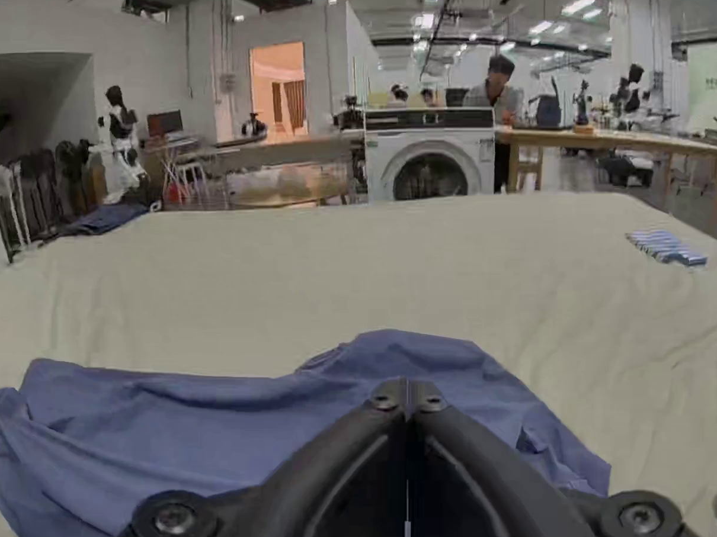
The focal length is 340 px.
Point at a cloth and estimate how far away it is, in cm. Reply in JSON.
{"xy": [182, 424], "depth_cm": 25.8}
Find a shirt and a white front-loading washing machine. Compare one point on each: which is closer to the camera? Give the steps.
Shirt: at (510, 99), depth ≈ 233.5 cm
White front-loading washing machine: at (423, 153), depth ≈ 146.8 cm
Comparison: 146.8 < 233.5
Closer to the camera: white front-loading washing machine
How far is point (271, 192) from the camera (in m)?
1.863
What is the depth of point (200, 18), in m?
4.523
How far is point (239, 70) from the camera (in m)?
5.511
